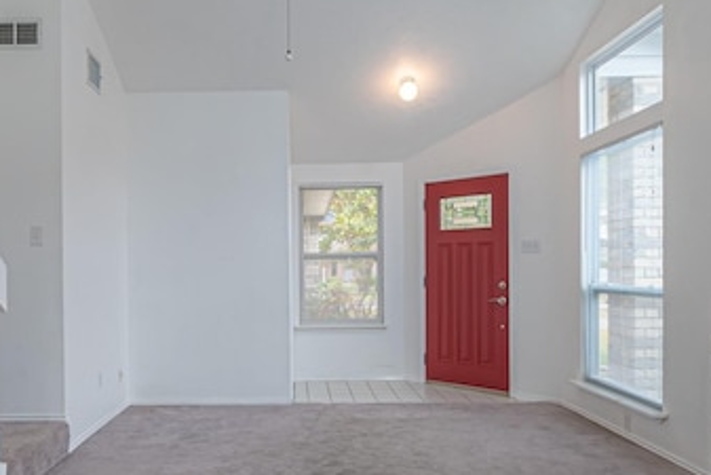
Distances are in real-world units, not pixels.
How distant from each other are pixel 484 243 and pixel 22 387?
152 inches

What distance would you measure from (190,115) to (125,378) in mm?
2169

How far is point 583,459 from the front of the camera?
368cm

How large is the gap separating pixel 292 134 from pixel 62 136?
8.41 feet

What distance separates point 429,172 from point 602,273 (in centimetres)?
214

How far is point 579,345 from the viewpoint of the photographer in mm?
4874

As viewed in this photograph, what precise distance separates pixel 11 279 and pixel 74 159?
827 mm

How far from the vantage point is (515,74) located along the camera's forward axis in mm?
5277

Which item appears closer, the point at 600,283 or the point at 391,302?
the point at 600,283

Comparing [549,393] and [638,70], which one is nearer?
[638,70]

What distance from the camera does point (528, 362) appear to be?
216 inches

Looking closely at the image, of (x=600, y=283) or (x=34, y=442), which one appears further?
(x=600, y=283)

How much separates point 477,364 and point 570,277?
4.31ft

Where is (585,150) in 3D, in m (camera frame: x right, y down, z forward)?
(1.61, -0.60, 4.74)

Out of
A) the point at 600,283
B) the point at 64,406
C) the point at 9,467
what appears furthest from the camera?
the point at 600,283

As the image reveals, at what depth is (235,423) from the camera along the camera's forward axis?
448cm

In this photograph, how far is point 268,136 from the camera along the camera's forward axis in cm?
529

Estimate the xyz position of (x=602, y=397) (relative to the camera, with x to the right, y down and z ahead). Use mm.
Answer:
(1656, 1093, 4442)

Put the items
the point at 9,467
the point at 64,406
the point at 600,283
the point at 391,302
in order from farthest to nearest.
the point at 391,302 → the point at 600,283 → the point at 64,406 → the point at 9,467

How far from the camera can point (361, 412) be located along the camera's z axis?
489cm

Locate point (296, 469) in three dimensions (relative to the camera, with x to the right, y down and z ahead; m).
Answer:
(-0.33, 1.27, 3.46)

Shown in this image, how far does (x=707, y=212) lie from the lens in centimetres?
341

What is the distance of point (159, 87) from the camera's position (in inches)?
203
